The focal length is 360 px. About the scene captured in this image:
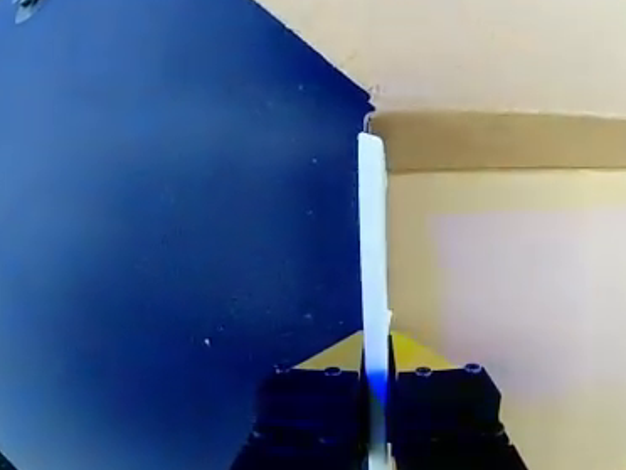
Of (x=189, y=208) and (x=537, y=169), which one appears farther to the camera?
(x=189, y=208)

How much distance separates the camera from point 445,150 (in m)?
0.10

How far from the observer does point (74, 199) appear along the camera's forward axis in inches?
6.07

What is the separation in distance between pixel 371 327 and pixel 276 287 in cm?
4.2

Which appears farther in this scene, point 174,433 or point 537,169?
point 174,433

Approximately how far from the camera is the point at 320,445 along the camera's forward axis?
66 mm

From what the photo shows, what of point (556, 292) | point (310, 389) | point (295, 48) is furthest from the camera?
point (295, 48)

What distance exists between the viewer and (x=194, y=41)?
14.0 cm

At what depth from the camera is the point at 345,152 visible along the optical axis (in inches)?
4.69

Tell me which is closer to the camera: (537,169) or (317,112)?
(537,169)

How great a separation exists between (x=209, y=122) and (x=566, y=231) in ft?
0.46

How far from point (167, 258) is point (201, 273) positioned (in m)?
0.02

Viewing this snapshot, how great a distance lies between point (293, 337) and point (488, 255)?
72 mm

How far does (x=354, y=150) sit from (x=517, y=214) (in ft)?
0.20

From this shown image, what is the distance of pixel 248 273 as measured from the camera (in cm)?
12.6

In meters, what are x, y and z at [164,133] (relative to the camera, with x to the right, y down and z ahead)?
(-0.066, -0.041, 0.140)

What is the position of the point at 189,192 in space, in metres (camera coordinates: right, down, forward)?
(-0.049, -0.016, 0.134)

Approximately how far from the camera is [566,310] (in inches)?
3.89

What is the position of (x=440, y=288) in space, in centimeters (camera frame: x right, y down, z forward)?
(4.0, 1.8, 10.9)

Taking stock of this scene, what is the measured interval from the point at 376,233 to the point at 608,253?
8.8 centimetres

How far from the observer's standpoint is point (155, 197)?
139mm

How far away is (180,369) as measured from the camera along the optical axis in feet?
0.43

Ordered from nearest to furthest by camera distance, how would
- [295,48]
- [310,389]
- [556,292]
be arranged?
[310,389], [556,292], [295,48]
